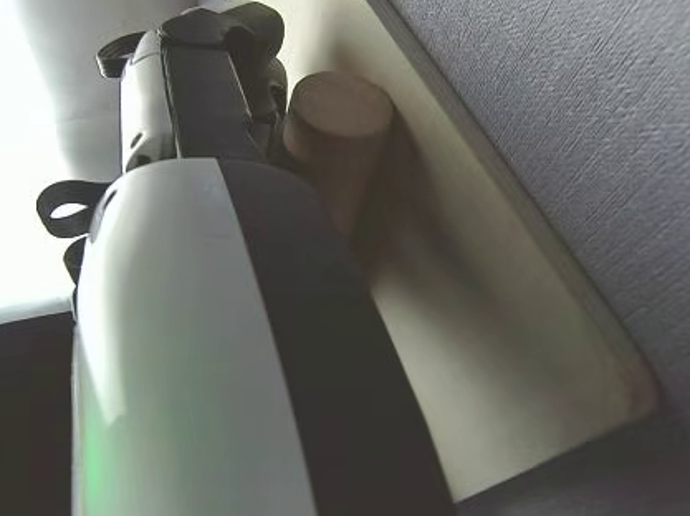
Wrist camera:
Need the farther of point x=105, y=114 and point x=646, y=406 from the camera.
point x=105, y=114

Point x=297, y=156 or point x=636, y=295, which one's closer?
point x=636, y=295

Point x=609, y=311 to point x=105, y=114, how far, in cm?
36 cm

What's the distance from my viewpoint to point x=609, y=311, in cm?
10 cm

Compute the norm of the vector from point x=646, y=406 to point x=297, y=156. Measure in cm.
9 cm

